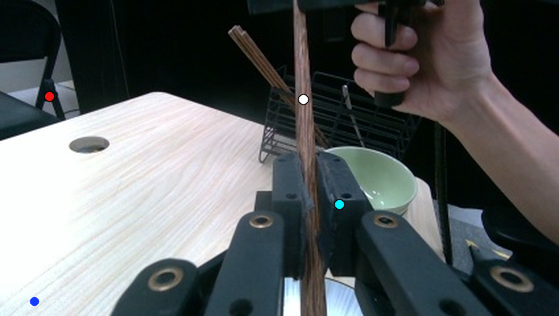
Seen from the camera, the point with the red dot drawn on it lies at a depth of 92.2 centimeters.
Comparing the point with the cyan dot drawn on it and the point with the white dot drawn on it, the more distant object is the point with the white dot drawn on it.
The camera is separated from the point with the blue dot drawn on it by 22.6 centimeters.
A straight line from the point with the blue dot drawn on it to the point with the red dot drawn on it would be 94.3 centimeters long.
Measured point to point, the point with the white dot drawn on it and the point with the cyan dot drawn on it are 5.9 centimeters apart.
